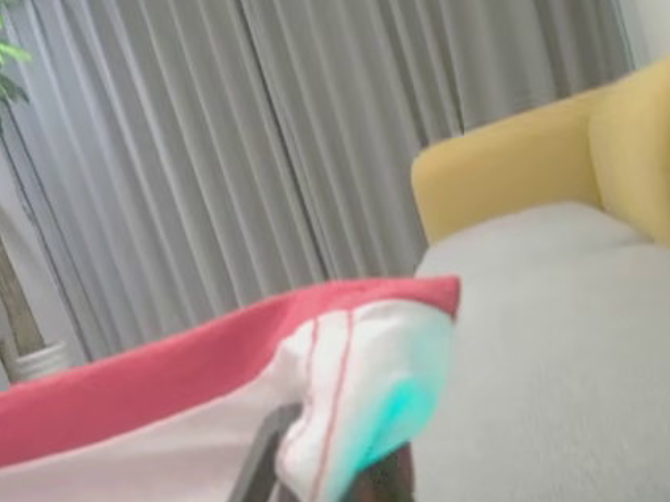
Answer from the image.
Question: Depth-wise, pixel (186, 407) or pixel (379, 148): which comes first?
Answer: Pixel (186, 407) is in front.

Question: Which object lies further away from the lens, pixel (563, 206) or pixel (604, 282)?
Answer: That would be pixel (563, 206).

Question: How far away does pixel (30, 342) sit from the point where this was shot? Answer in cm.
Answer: 348 cm from the camera.

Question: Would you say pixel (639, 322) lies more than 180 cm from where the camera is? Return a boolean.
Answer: False

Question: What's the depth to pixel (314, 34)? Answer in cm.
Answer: 375 cm or so.

